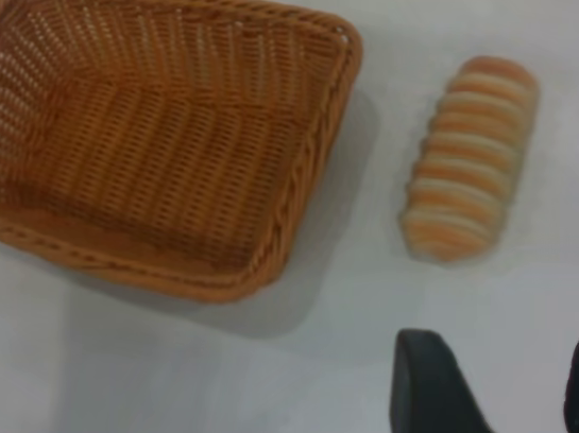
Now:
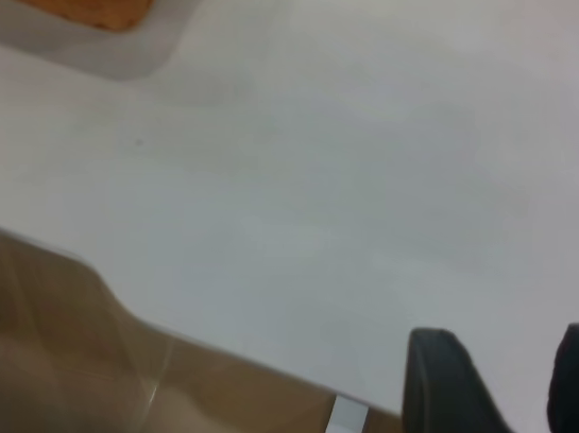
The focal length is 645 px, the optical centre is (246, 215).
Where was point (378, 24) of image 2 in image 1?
[549, 252]
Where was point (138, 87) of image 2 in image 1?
[280, 344]
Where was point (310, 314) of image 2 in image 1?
out of view
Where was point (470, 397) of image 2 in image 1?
on the gripper
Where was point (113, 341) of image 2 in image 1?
out of view
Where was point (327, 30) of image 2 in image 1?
[487, 263]
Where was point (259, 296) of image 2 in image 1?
out of view
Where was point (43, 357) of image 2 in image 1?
out of view
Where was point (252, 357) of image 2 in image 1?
out of view
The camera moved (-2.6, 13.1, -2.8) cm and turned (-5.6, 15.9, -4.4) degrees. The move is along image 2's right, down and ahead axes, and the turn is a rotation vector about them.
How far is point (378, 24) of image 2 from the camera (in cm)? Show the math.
Same point in image 1: (549, 252)
Lens distortion: small
Without the rotation = (549, 252) rotated by (5.6, -15.9, 4.4) degrees = (350, 203)
Parallax in y = 203 - 24 = 179 px
Pixels from centre = 203 - 215 = -12 px
Depth = (focal length * move down - pixels from centre * move ahead) / parallax = (645 * 13.1 - (-12) * (-2.8)) / 179 = (8449.5 - 33.6) / 179 = 8415.9 / 179 = 47.0 cm
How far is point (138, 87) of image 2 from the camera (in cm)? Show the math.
Same point in image 1: (280, 344)
Lens distortion: small
Without the rotation = (280, 344) rotated by (5.6, -15.9, 4.4) degrees = (92, 277)
Parallax in y = 277 - 87 = 190 px
Pixels from centre = 277 - 215 = 62 px
Depth = (focal length * move down - pixels from centre * move ahead) / parallax = (645 * 13.1 - 62 * (-2.8)) / 190 = (8449.5 - (-173.6)) / 190 = 8623.1 / 190 = 45.4 cm
